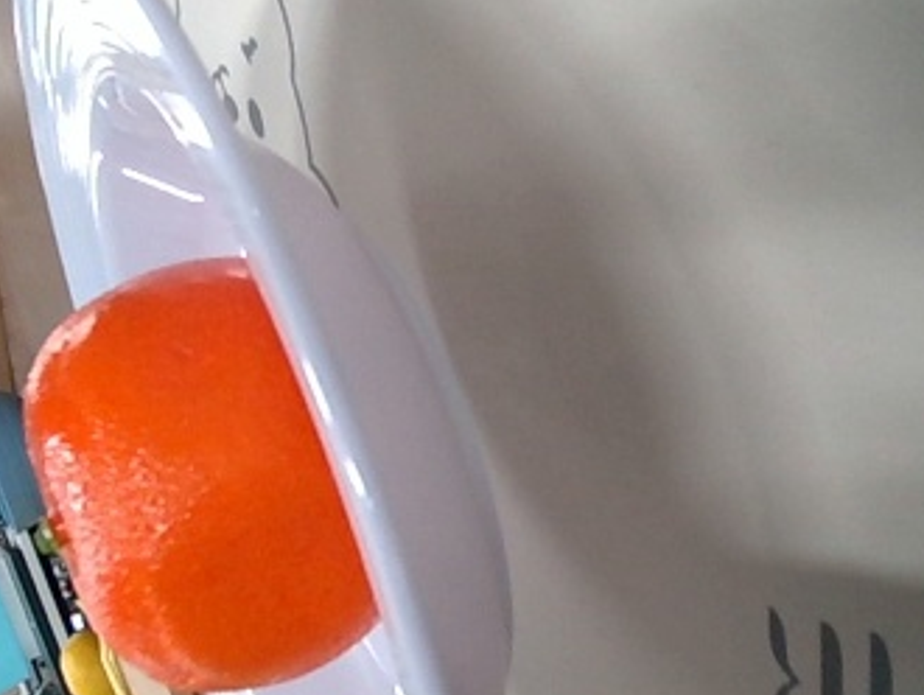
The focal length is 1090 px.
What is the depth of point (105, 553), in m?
0.157
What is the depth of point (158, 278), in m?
0.173
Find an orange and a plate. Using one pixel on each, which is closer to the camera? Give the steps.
Orange: pixel (172, 438), depth ≈ 15.5 cm
Plate: pixel (155, 183), depth ≈ 21.8 cm
Comparison: 15.5 < 21.8
Answer: orange
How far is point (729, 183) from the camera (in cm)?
15.6
